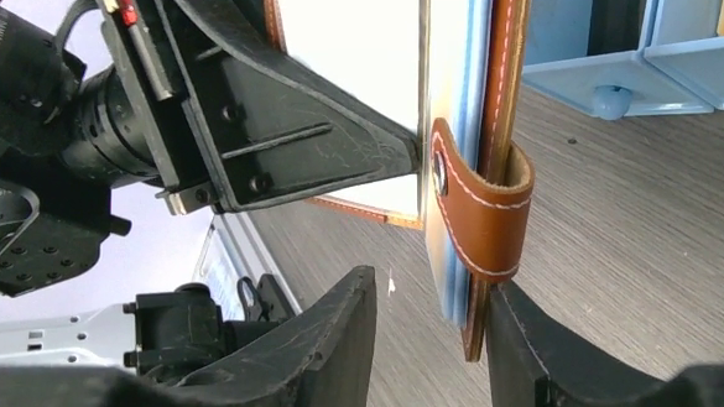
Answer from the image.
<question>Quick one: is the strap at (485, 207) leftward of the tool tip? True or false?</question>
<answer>false</answer>
